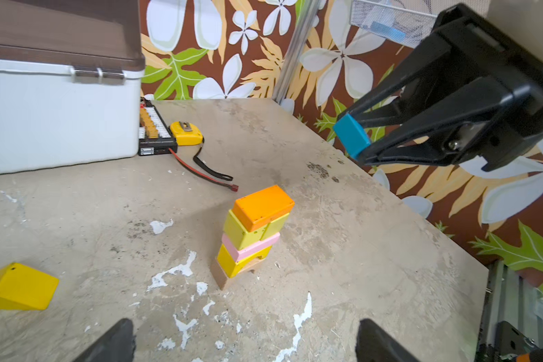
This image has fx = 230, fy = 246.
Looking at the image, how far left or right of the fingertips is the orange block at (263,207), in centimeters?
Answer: Right by 2.0 centimeters.
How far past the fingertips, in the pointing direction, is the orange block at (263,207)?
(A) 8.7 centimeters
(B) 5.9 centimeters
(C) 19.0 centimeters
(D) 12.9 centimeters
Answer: D
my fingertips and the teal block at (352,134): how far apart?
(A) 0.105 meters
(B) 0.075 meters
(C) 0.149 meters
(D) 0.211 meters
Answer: C
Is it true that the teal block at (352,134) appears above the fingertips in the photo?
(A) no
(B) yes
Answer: B
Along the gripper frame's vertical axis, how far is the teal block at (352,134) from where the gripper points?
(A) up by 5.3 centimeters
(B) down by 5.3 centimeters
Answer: A
